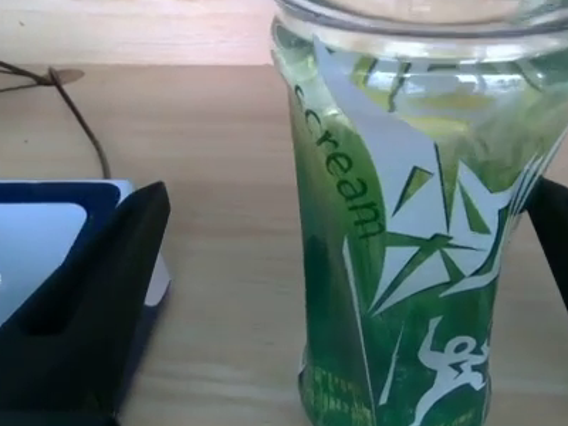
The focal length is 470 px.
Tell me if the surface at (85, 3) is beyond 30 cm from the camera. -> yes
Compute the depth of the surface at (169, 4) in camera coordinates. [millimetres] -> 526 mm
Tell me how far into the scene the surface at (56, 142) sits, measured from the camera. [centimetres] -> 43.3 cm
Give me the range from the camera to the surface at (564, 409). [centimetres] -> 20.0 cm
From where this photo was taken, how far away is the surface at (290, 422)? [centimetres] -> 20.8 cm
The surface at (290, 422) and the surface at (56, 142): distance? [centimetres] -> 34.4 cm
